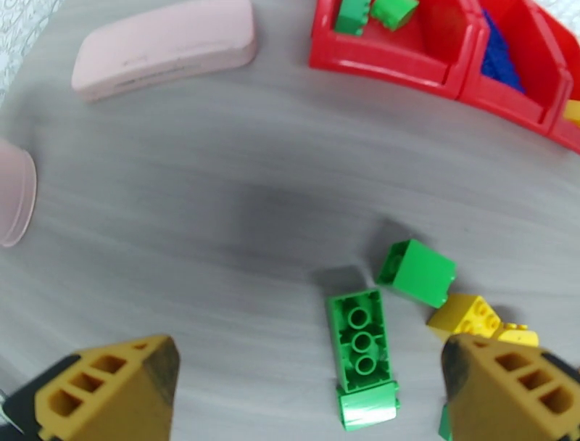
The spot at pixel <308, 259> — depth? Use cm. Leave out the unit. 19.8
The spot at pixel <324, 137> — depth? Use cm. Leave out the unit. 21.5
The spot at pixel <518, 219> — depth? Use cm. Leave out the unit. 22.5
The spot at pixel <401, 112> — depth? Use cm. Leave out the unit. 22.8
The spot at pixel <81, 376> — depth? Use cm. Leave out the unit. 5.5
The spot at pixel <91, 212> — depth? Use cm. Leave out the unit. 18.5
